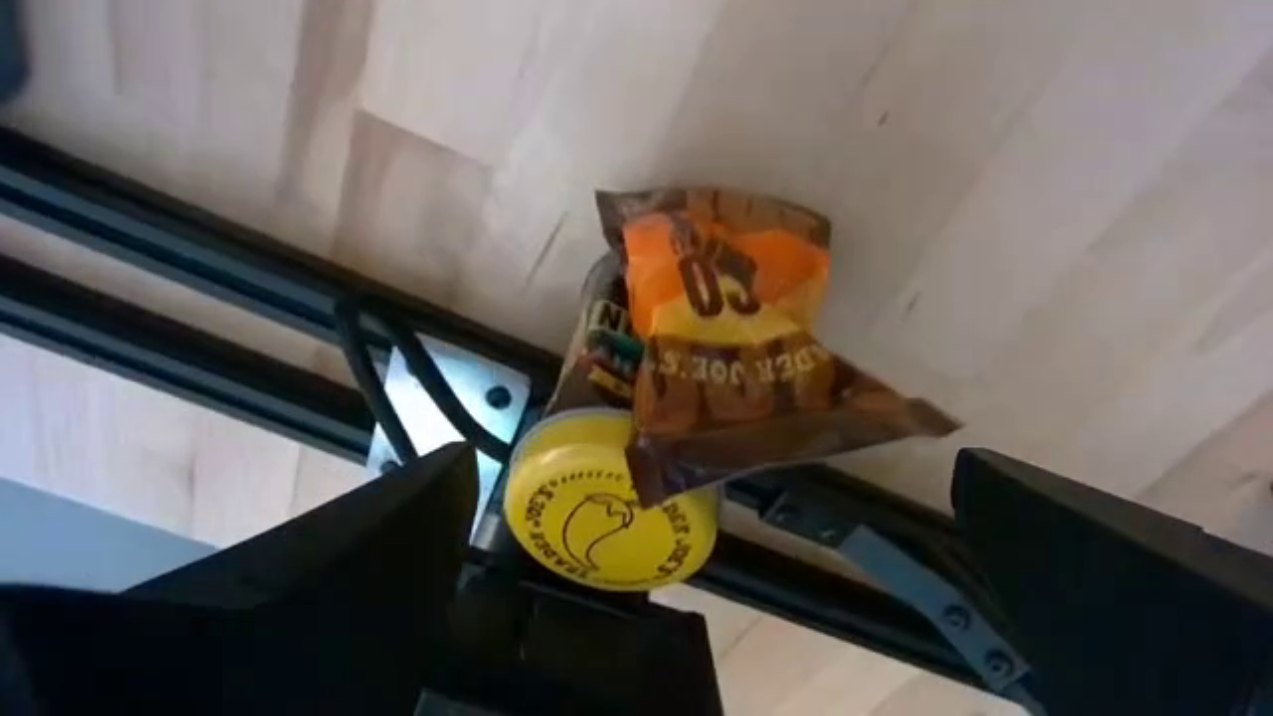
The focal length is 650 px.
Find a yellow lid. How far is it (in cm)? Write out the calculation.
Position in the image: (621, 547)
Endpoints: (526, 436), (685, 577)
Size in the image = sqrt((685 - 526)^2 + (577 - 436)^2) = 213 px
True size ≈ 4.7 cm
Depth = focal length * true size / size in the image = 650 * 4.7 / 213 = 14.3 cm
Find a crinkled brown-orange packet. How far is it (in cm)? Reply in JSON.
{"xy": [752, 400], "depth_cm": 13.3}
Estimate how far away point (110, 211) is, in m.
0.214
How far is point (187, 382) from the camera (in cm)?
24.7
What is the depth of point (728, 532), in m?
0.279
